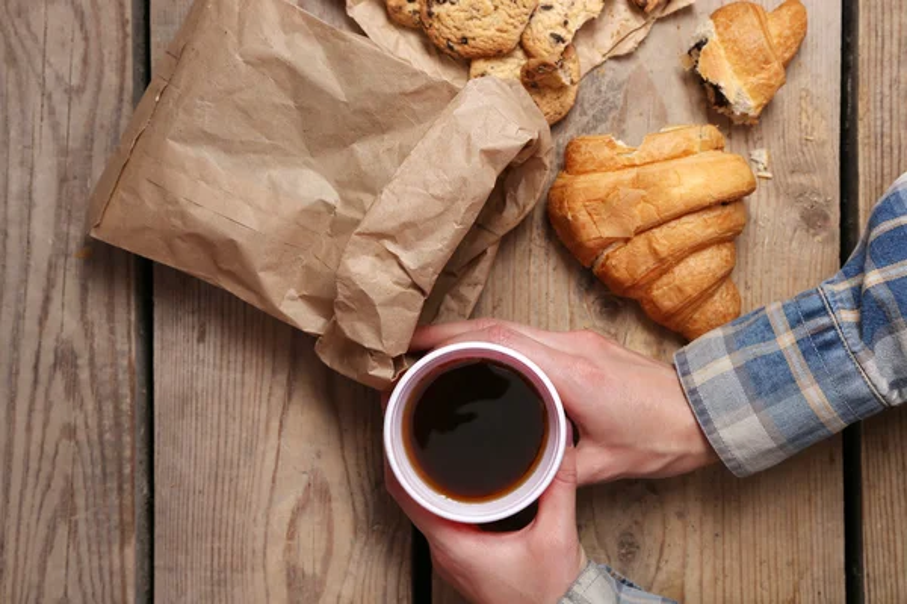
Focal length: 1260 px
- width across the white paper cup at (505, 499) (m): 0.08
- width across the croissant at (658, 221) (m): 0.09
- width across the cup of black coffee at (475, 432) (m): 0.09
